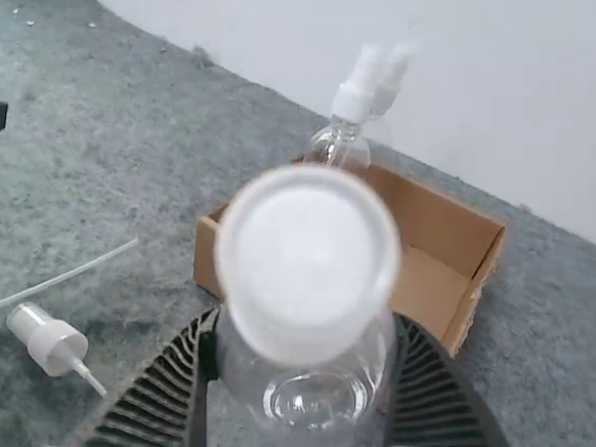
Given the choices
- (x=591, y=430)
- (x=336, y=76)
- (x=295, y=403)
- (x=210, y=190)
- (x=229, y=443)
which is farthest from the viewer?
(x=336, y=76)

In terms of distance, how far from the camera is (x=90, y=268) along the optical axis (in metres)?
0.316

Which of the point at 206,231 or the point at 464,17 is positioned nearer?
the point at 206,231

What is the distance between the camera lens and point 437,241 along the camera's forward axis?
39.8 centimetres

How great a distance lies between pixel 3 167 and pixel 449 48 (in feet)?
1.415

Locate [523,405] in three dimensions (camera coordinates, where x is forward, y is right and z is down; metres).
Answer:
(0.320, 0.157, 0.127)

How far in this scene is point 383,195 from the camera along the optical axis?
0.411 metres

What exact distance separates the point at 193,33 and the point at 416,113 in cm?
33.7

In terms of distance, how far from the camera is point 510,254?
454 millimetres

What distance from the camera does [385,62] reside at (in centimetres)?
27.1

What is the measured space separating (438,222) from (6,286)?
320mm

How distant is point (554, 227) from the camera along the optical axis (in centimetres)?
49.5

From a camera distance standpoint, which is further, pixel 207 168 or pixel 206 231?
pixel 207 168

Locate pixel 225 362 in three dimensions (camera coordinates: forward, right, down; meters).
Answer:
(0.117, -0.018, 0.035)

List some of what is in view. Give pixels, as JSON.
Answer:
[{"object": "white-topped bottle", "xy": [304, 258]}]

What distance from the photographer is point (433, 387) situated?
9.4cm

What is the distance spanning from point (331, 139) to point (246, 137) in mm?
214

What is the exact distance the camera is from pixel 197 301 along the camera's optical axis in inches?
12.45
